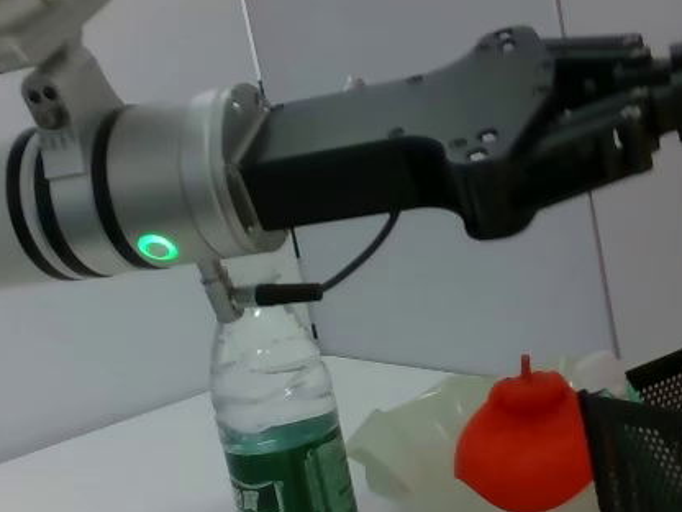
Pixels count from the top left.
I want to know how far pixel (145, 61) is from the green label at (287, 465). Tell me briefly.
approx 57.0 centimetres
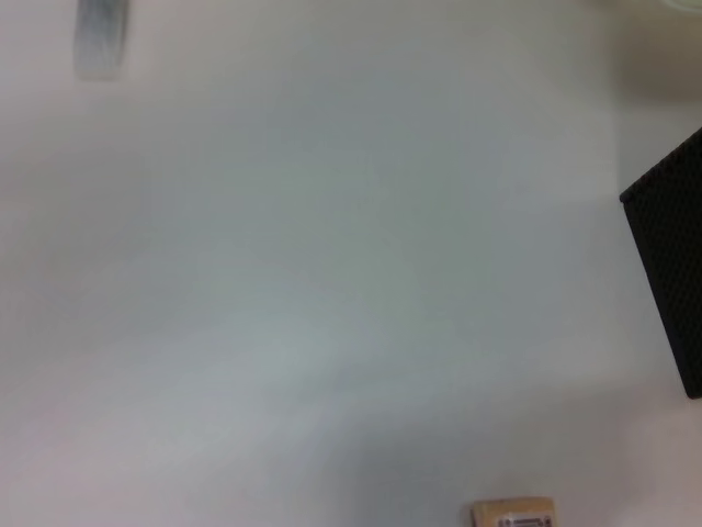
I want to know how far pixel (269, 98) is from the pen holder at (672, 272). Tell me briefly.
approx 14.3 centimetres
